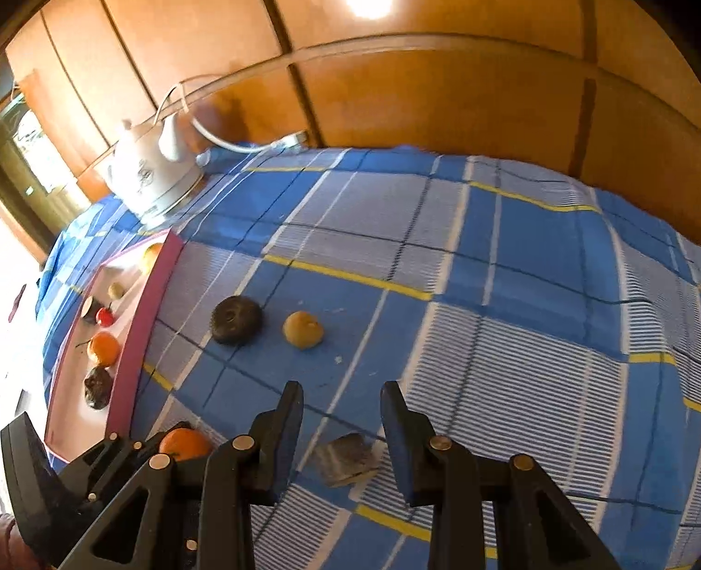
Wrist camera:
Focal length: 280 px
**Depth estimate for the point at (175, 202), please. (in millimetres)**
396 millimetres

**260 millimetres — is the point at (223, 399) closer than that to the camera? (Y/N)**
Y

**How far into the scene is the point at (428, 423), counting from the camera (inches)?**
3.5 inches

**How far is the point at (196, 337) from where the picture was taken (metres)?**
0.234 metres

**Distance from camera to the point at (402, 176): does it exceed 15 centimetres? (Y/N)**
Y

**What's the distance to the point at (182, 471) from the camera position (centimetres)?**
5.6 centimetres

